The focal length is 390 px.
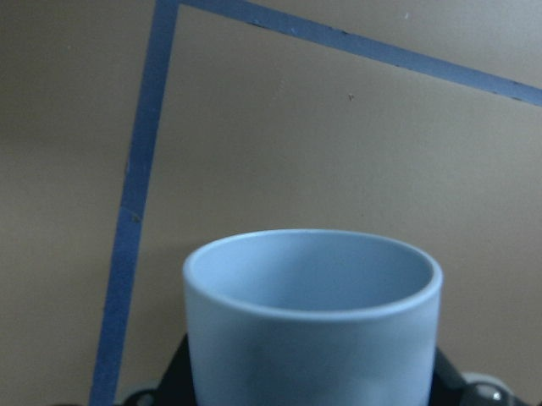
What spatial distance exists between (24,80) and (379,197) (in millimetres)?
163

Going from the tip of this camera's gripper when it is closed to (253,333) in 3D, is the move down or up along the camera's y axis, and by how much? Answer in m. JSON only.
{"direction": "up", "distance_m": 0.021}

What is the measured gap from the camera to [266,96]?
180 mm

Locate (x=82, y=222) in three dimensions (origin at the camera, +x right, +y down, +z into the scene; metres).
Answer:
(-0.077, 0.007, 0.159)

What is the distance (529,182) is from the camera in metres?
0.22

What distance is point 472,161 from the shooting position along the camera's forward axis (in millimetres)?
210

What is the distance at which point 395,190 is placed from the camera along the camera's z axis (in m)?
0.20

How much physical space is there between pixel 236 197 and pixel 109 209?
0.05m

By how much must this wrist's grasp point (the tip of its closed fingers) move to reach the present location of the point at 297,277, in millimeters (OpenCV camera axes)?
(-1, -25, 18)

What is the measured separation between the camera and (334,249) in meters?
0.19

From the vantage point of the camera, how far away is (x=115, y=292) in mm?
162

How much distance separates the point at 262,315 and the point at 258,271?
6.3 cm

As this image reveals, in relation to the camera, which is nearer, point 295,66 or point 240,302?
point 240,302

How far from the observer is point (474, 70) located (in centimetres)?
21.1

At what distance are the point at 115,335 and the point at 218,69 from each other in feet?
0.40

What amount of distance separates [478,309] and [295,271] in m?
0.11

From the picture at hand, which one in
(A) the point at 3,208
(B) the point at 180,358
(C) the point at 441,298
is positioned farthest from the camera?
(C) the point at 441,298

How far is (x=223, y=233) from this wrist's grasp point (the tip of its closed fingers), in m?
0.06

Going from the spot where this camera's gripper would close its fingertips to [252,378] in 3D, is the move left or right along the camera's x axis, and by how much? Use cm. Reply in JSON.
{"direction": "left", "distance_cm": 1.8}

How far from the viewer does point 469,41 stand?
211 mm

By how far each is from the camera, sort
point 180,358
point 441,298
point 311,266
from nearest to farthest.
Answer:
1. point 180,358
2. point 311,266
3. point 441,298

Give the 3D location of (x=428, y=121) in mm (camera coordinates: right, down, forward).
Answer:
(81, -43, 203)

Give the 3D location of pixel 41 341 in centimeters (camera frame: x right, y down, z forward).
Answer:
(-9.1, 5.4, 15.5)

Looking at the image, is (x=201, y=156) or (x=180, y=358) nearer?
(x=180, y=358)

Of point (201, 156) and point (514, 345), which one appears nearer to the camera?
point (201, 156)

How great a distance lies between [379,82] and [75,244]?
158 mm

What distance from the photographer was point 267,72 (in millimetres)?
181
